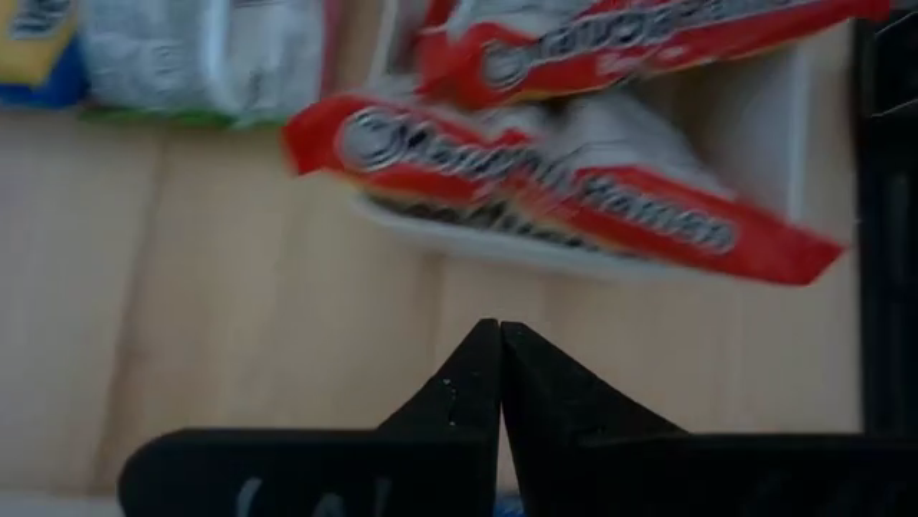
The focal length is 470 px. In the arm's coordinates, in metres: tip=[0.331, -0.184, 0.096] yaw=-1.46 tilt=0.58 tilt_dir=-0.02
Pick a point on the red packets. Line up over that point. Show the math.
Red packets: pixel (558, 187)
Spot straight below the gripper: (467, 356)
Error right in the image ≈ 0.018 m
Error up in the image ≈ 0.044 m
Image right, in the arm's axes = (cos(yaw), sin(yaw)) = (cos(-1.46), sin(-1.46)) = (0.111, -0.994)
Image up, in the arm's axes = (-sin(yaw), cos(yaw)) = (0.994, 0.111)
Move = error right × image right + error up × image up = 0.018 × (0.111, -0.994) + 0.044 × (0.994, 0.111) = (0.046, -0.013) m
New position = tip + move = (0.331, -0.184) + (0.046, -0.013) = (0.377, -0.197) m
Distance to move = √(0.046² + (-0.013)²) = 0.048 m
Lined up before moving (within 0.02 m)? 0.048 ≥ 0.02, so no
